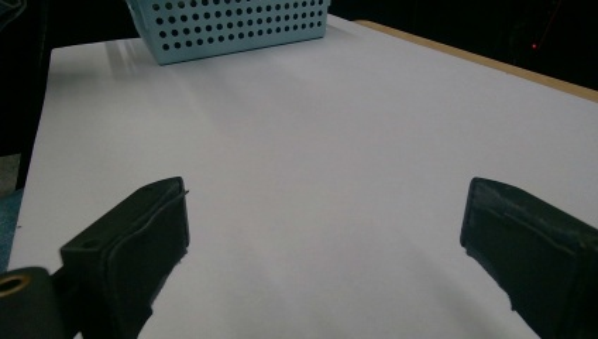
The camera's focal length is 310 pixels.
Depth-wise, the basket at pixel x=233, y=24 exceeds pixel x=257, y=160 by 6.8 inches.
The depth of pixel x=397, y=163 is 9.7 inches.
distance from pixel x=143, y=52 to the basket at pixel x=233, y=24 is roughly 5.5 inches
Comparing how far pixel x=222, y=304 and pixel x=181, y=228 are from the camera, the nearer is pixel x=181, y=228.
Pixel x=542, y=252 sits 2.7 inches from the camera.
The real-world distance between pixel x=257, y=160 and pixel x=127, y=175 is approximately 3.9 inches.
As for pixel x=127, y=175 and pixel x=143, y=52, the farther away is pixel x=143, y=52.
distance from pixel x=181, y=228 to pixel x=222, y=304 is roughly 3.6 inches
